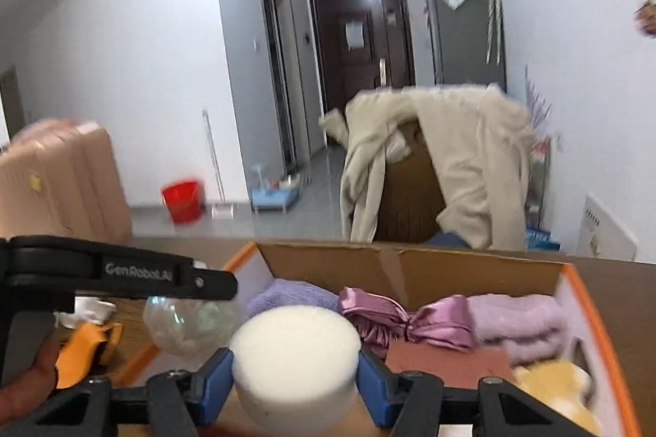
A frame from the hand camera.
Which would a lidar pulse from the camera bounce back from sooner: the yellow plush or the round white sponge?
The round white sponge.
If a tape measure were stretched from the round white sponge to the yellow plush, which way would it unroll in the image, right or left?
Right.
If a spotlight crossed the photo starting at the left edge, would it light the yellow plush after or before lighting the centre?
After.
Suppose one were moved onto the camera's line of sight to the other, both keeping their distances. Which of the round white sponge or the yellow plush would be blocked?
The yellow plush.
